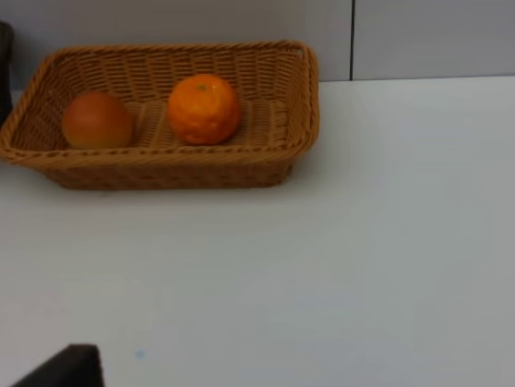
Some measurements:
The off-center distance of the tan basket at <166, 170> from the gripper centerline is 111 mm left.
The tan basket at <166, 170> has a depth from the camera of 518 mm.
